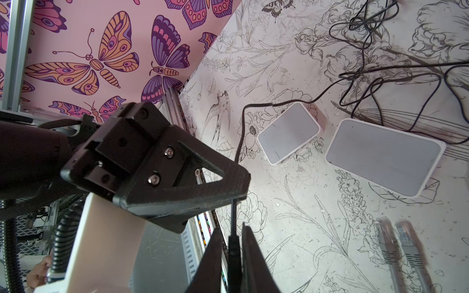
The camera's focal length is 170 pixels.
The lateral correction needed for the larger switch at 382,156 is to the right.
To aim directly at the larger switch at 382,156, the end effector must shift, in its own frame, down.
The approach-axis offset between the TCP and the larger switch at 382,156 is 12 cm.
